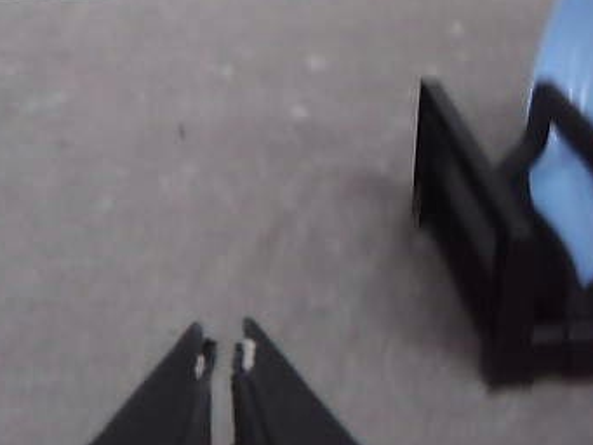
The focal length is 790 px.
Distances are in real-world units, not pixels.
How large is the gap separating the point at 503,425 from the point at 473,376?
0.079 ft

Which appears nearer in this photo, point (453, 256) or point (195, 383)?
point (195, 383)

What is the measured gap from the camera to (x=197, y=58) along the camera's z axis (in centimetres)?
58.2

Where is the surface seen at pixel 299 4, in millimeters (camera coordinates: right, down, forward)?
(3, -184, 656)

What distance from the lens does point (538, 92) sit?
1.213ft

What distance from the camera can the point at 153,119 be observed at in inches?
20.08

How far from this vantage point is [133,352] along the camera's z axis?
34.6 centimetres

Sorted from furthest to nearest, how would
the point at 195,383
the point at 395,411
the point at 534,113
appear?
the point at 534,113, the point at 395,411, the point at 195,383

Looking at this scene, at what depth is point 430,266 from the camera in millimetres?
384

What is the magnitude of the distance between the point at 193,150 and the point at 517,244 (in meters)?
0.243

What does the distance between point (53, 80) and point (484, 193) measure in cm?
37.1

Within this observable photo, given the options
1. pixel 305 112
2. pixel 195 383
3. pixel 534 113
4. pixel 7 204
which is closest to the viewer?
pixel 195 383

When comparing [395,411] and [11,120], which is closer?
[395,411]

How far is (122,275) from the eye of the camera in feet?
1.270

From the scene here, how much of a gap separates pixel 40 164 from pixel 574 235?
301 mm

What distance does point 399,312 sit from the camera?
1.183 feet

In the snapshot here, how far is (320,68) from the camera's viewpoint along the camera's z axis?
0.555 meters

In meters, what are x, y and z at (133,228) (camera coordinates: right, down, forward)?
(-0.087, 0.003, 0.416)

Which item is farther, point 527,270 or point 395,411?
point 395,411

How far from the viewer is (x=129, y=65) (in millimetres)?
577

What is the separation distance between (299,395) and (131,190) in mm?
356

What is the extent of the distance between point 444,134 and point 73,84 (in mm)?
314

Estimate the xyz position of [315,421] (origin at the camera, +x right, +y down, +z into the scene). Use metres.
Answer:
(0.002, 0.023, 0.096)
